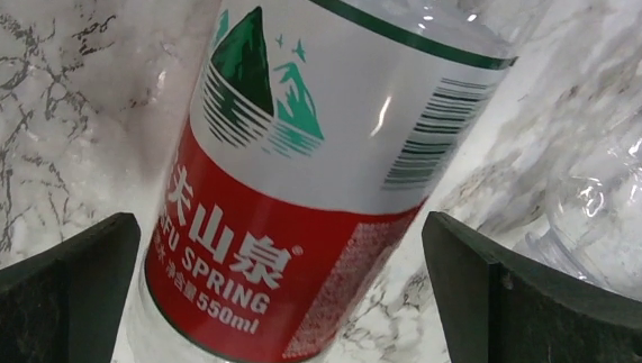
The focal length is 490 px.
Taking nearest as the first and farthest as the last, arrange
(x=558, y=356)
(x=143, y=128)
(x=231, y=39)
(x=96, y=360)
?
(x=558, y=356) → (x=231, y=39) → (x=96, y=360) → (x=143, y=128)

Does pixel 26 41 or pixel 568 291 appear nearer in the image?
pixel 568 291

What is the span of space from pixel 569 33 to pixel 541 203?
0.07 metres

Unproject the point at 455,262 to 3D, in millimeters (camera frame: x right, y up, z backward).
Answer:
(33, -20, -123)

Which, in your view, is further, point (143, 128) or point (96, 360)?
point (143, 128)

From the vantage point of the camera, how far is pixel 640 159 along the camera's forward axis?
198 millimetres

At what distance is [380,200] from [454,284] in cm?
3.6

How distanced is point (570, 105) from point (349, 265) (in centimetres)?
11.3

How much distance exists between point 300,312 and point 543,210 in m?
0.13

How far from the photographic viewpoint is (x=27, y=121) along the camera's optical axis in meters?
0.14

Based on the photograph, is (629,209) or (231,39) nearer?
(231,39)

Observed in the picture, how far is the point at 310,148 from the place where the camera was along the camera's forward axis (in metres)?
0.10

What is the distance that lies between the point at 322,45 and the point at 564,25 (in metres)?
0.11

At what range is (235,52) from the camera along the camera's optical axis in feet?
0.32

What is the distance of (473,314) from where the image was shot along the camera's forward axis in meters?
0.11

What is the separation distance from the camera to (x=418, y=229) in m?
0.20

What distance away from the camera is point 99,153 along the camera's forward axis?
151 millimetres

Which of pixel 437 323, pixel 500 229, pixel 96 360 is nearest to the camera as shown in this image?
pixel 96 360

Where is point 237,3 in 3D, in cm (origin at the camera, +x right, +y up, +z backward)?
(-1.7, 3.6, -9.6)

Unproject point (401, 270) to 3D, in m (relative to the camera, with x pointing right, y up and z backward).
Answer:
(0.034, -0.038, -0.212)

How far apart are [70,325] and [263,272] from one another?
4.4cm

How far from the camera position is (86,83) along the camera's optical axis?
13.7 centimetres

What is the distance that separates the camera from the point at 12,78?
13.2 cm
